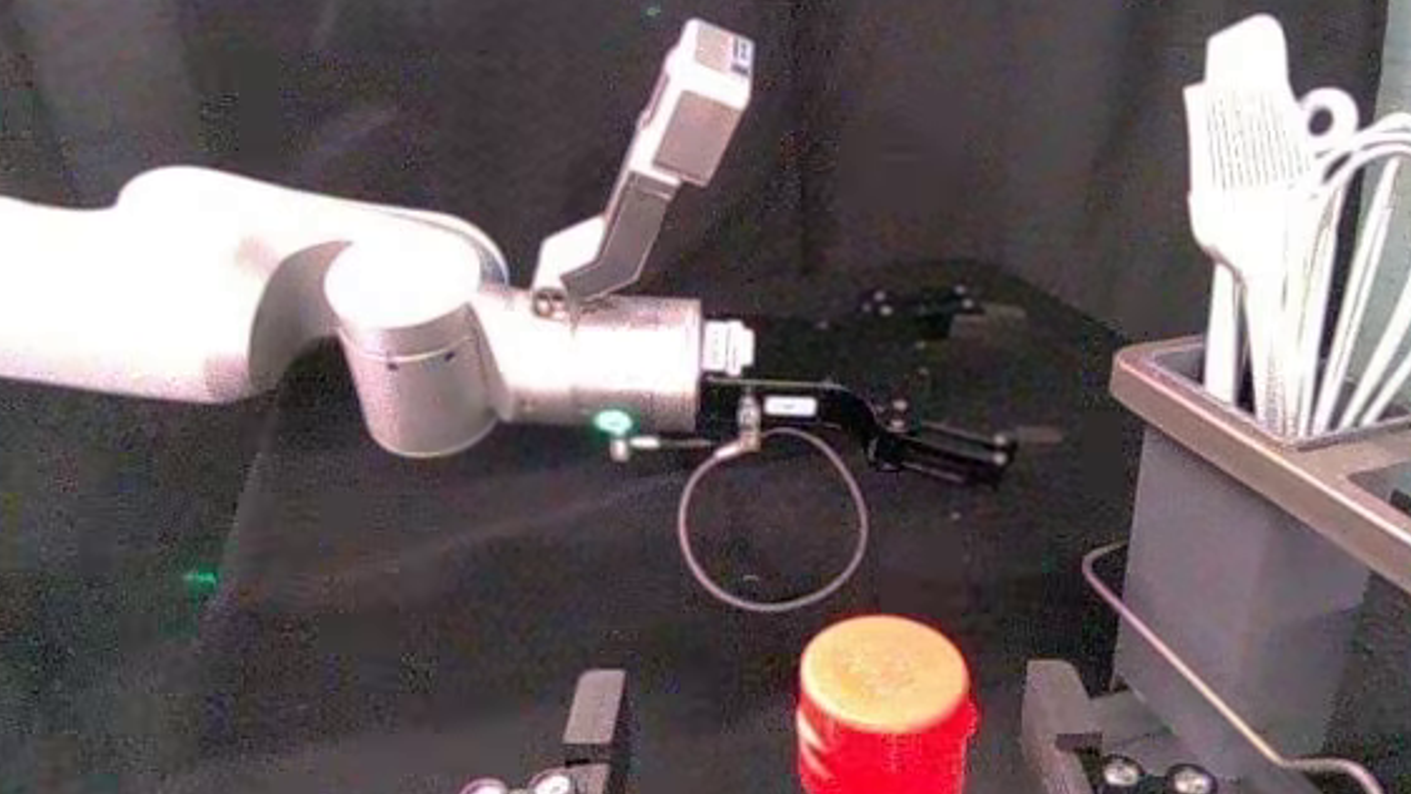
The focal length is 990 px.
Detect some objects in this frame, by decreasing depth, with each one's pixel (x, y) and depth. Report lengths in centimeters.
- white spatula: [1251, 54], 29.5 cm
- white spatula: [1249, 169], 27.2 cm

